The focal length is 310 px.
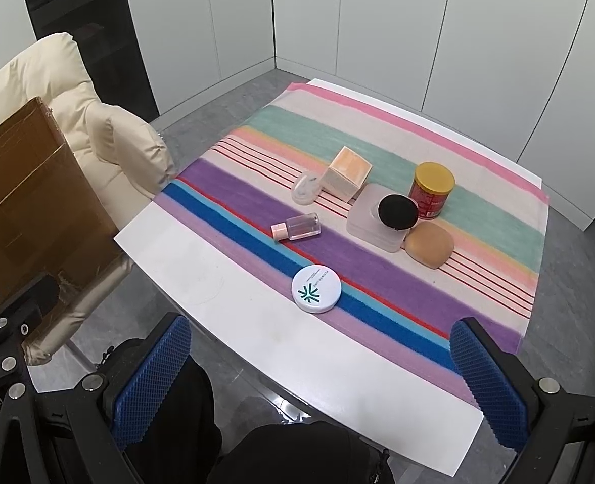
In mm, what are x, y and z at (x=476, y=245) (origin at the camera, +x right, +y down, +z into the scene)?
(252, 7, 386)

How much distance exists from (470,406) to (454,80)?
1.14 metres

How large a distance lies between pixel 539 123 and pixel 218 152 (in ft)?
3.59

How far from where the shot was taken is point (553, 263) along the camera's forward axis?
846mm

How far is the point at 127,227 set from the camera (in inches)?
16.73

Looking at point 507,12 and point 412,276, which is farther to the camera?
point 507,12

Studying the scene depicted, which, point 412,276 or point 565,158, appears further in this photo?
point 565,158

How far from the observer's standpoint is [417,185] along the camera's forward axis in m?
0.38

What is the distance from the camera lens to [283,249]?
0.40m

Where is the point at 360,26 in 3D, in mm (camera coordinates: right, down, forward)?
(252, -911, 1066)

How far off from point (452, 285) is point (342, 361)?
0.555 feet

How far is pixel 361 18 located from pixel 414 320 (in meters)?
1.24

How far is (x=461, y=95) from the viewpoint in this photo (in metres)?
0.99

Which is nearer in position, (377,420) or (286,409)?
(377,420)

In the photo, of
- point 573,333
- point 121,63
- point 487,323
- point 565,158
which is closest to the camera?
point 487,323

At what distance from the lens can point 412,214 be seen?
374mm

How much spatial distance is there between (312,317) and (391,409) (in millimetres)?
137

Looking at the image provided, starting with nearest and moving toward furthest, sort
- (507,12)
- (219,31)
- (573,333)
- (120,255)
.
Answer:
(120,255)
(507,12)
(573,333)
(219,31)

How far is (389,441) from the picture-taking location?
0.26 metres

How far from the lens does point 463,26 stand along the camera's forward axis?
2.561ft

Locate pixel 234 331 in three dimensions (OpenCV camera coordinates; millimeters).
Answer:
(-72, 101, 340)

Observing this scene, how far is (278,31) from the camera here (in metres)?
1.37

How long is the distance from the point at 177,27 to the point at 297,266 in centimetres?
121.9
